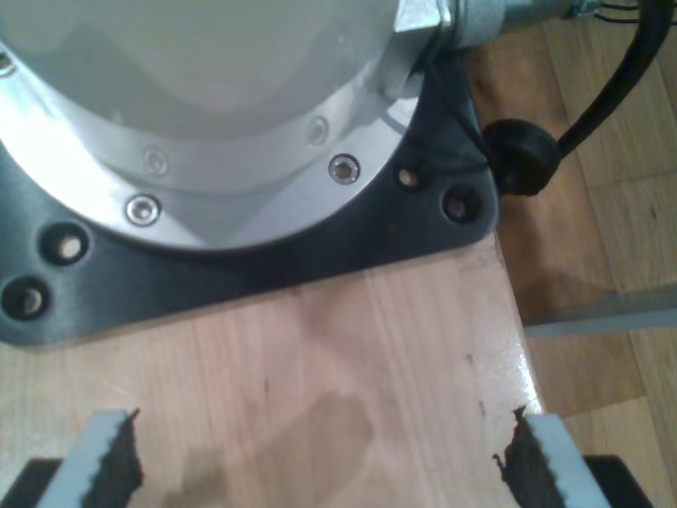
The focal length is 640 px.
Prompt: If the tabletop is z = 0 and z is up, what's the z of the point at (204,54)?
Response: It's 7.3 centimeters up.

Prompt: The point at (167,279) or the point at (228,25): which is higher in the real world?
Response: It's the point at (228,25).

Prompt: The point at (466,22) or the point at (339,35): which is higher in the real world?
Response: It's the point at (339,35).

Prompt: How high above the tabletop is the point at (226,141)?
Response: Its height is 3.9 centimeters.

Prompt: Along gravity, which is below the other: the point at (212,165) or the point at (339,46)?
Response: The point at (212,165) is lower.

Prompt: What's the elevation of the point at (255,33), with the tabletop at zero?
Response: It's 7.6 centimeters up.

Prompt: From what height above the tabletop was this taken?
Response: It's 18.3 centimeters up.

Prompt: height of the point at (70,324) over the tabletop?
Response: It's 0.0 centimeters up.

